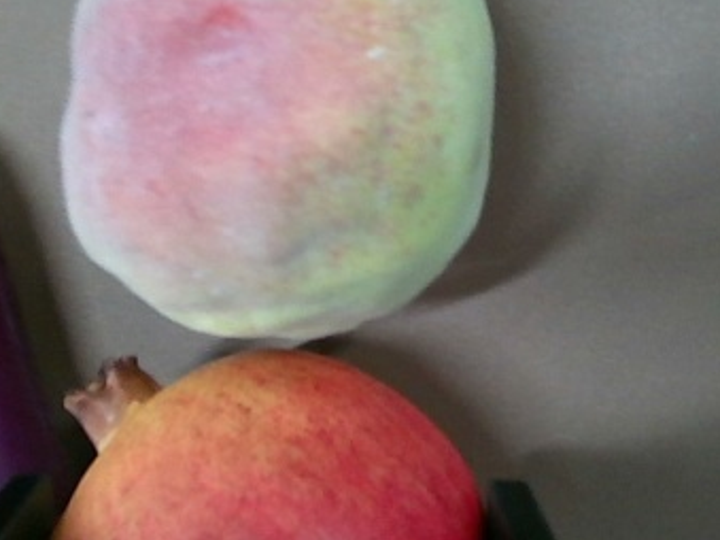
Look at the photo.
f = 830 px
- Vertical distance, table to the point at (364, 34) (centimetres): 6
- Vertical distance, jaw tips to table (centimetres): 2
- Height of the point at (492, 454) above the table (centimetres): 0
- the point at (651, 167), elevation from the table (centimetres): 0
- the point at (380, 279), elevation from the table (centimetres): 5
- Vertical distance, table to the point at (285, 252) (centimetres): 6
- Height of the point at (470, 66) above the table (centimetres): 5
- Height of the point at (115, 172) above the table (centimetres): 6
